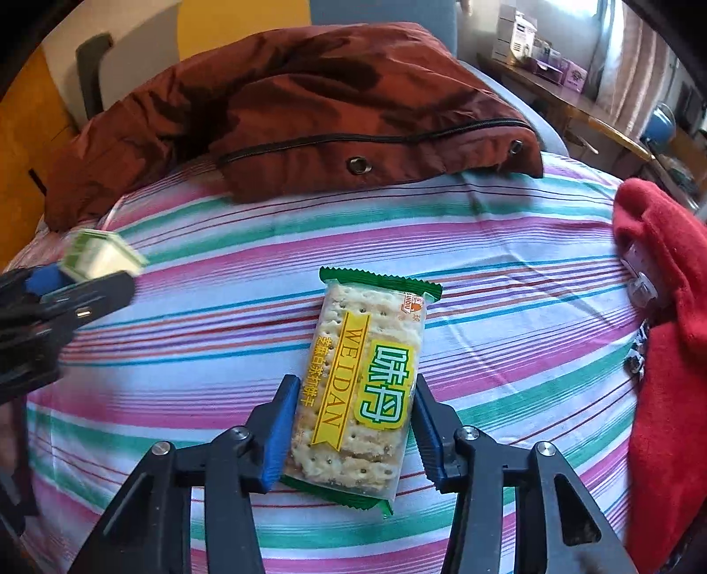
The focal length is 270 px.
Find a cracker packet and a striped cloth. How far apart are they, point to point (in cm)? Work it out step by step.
Cracker packet: at (352, 417), depth ≈ 9.9 cm
Striped cloth: at (560, 385), depth ≈ 12.6 cm
Difference in the image plane ≈ 12.9 cm
Depth difference = 12.6 - 9.9 = 2.7 cm
Distance = √(difference in the image plane² + depth difference²) = √(12.9² + 2.7²) = 13.2 cm
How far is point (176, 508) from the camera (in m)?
0.045
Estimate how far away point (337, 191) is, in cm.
18.8
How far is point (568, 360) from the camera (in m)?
0.132
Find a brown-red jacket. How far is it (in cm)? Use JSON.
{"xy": [315, 108], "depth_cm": 16.3}
